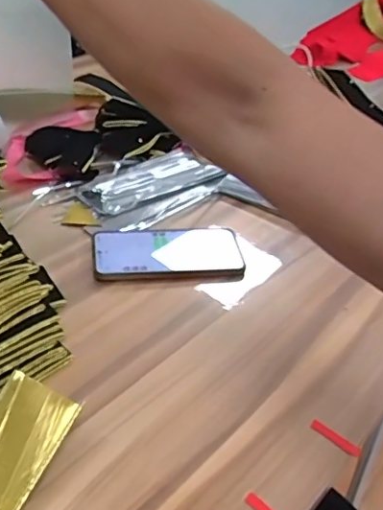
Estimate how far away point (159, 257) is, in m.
0.59
